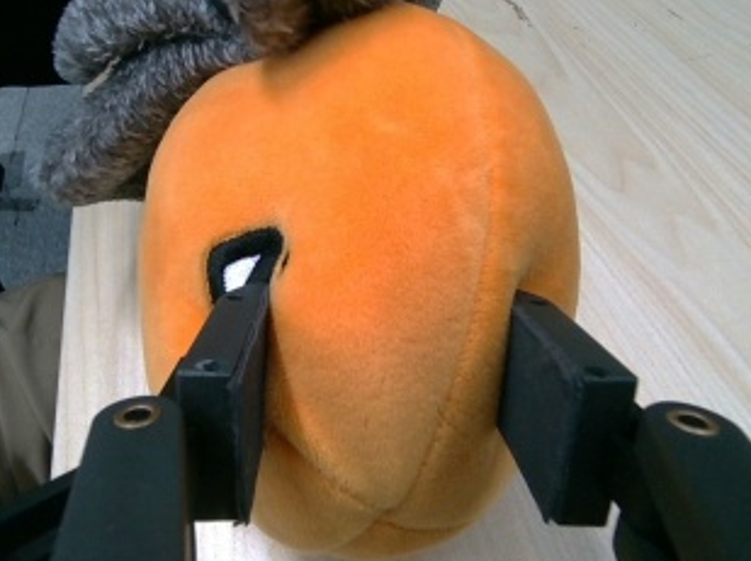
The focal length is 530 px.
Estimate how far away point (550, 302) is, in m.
0.090
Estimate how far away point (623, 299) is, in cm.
19.2
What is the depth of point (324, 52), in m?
0.099
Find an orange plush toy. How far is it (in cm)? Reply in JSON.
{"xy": [358, 163], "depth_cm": 8.9}
